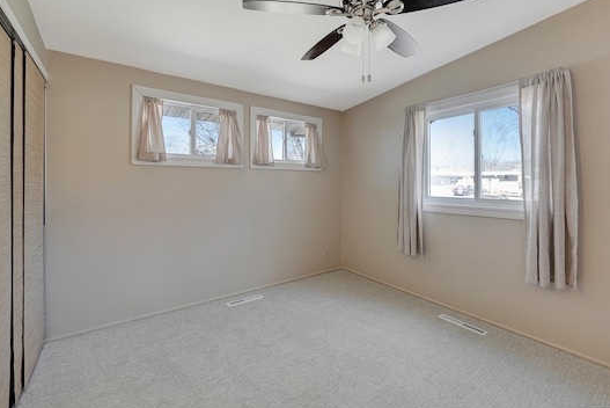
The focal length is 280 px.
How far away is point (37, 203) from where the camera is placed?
211 cm

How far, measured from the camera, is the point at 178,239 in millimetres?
3040

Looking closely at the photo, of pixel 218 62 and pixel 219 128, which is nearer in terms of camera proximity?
pixel 218 62

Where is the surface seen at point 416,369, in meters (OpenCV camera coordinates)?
(0.81, 1.20, 2.15)

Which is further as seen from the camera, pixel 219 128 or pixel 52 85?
pixel 219 128

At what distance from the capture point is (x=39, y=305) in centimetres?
224

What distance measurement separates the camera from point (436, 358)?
2.27 metres

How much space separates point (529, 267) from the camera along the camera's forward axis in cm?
244

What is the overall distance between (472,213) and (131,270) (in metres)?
3.49

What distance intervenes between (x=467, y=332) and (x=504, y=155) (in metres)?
1.71

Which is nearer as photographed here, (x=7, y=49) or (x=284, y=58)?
(x=7, y=49)

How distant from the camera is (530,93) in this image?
238cm

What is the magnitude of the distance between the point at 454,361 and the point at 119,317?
2.98m

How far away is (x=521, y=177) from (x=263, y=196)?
2.74m

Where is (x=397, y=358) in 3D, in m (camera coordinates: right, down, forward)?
(0.72, 1.19, 2.27)

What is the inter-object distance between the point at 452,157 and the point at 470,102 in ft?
1.97

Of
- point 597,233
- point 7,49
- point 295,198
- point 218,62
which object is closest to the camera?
point 7,49

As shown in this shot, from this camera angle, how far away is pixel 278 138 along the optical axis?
3837 mm

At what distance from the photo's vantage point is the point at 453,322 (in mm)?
2841

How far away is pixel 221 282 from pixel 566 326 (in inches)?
129

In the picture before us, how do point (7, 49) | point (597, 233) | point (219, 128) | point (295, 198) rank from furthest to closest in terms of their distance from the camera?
1. point (295, 198)
2. point (219, 128)
3. point (597, 233)
4. point (7, 49)

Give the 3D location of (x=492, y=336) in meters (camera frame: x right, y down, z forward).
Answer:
(1.67, 1.17, 2.60)

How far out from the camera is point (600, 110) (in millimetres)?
2108
